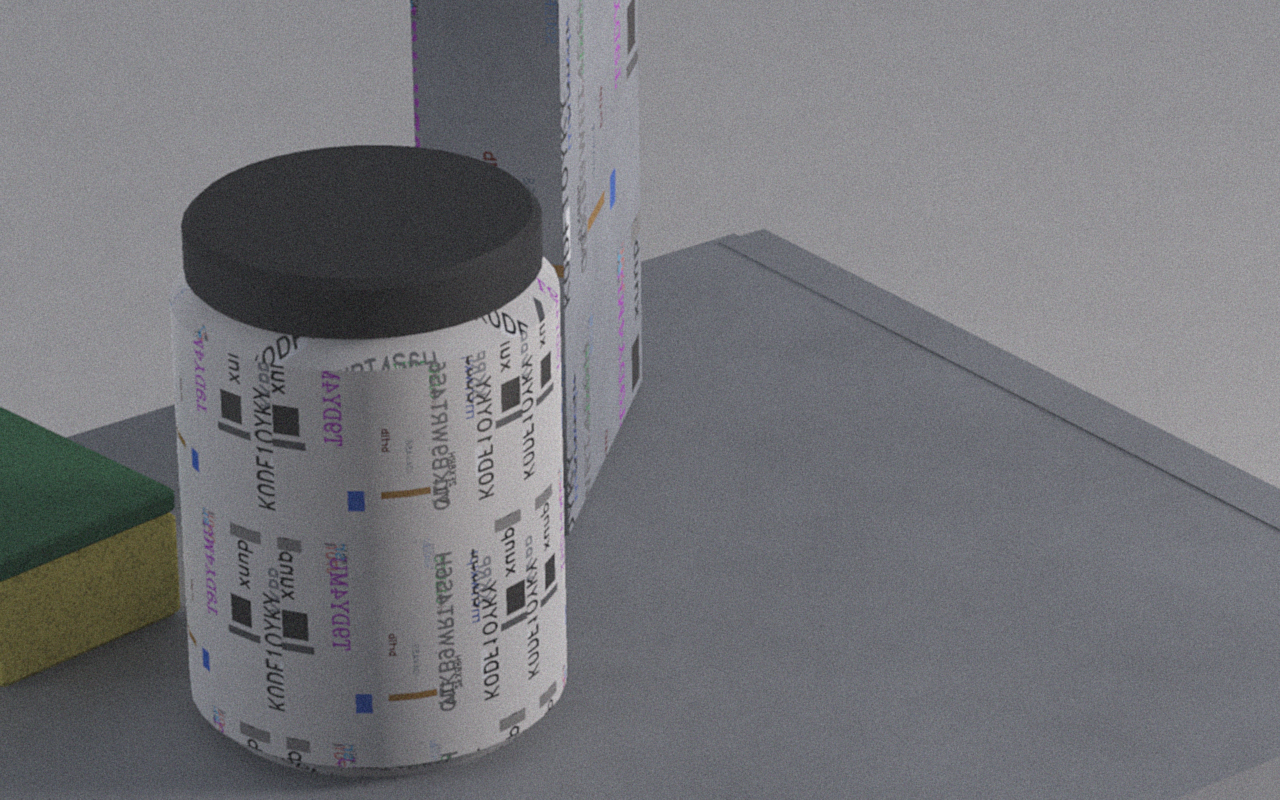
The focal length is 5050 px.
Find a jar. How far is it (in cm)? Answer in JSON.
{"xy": [370, 459], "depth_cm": 112.5}
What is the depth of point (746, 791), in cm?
115.8
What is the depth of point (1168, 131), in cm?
232.2
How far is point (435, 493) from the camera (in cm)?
113.3
